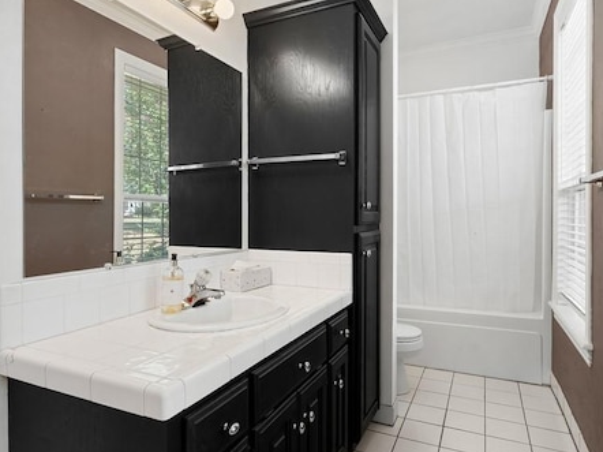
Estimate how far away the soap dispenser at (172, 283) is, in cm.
144.1
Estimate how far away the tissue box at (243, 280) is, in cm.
182.4
